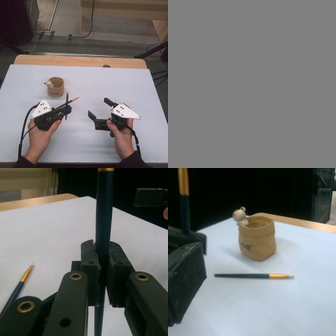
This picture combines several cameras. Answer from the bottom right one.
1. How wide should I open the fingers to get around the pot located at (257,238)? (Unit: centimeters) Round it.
Looks like 8 centimetres.
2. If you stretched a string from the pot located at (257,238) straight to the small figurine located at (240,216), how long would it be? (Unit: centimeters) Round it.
I'd say 6 centimetres.
